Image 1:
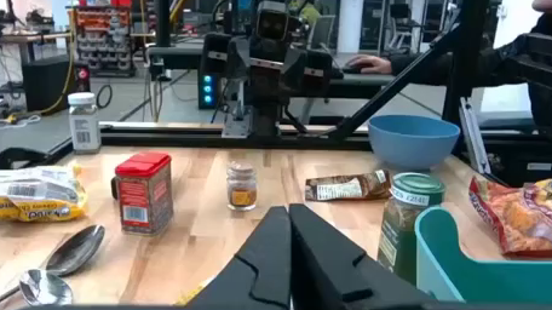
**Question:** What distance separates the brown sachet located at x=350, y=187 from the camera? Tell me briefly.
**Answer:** About 57.1 cm.

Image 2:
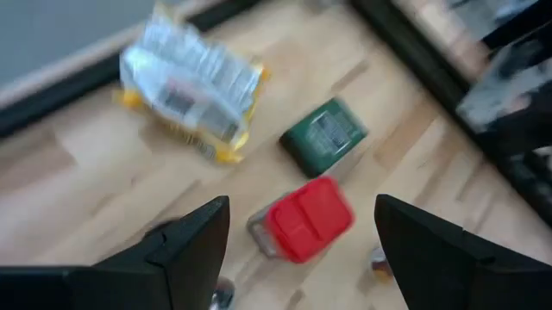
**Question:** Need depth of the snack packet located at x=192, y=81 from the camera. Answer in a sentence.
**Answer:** That's 25.3 cm.

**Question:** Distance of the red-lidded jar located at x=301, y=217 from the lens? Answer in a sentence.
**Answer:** The red-lidded jar located at x=301, y=217 sits about 21.2 cm away.

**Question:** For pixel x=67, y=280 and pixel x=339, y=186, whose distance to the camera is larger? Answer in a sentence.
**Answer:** Pixel x=339, y=186 is farther.

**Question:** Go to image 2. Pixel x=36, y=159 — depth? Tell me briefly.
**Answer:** 24.0 cm or so.

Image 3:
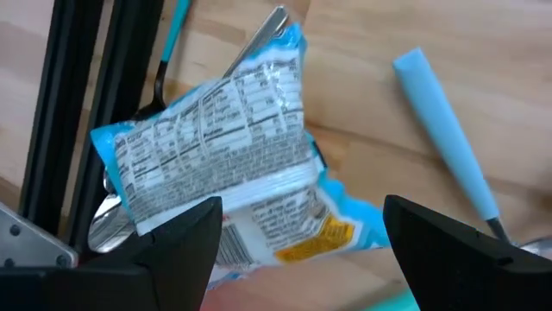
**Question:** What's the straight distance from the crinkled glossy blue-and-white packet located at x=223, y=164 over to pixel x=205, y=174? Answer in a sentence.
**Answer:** I'd say 1.1 cm.

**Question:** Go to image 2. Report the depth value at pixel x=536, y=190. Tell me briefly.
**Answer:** About 39.5 cm.

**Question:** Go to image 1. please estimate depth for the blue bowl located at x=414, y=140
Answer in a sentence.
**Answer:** The camera is 63.4 cm from the blue bowl located at x=414, y=140.

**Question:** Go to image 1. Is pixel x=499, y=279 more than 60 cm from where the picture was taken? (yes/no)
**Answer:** no

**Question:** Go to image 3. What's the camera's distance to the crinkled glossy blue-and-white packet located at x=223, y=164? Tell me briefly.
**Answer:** Roughly 12.1 cm from the viewpoint.

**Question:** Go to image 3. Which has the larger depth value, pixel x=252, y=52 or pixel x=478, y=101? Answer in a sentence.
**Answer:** My answer is pixel x=252, y=52.

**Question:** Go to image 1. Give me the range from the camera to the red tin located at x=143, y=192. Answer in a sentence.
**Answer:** Its depth is about 43.4 cm.

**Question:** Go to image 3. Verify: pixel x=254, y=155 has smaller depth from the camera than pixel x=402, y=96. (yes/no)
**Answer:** yes

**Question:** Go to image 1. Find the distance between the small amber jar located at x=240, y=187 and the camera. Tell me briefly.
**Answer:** 51.2 cm, roughly.

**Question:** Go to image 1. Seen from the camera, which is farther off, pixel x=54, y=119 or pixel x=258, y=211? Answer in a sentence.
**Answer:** That's pixel x=54, y=119.

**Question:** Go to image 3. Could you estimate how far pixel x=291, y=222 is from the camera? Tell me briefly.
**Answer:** 11.6 cm.

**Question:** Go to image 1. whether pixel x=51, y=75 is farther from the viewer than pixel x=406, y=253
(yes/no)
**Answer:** yes

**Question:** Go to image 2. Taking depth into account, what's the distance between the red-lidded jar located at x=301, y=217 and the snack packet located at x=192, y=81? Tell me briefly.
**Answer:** Estimated: 15.6 cm.

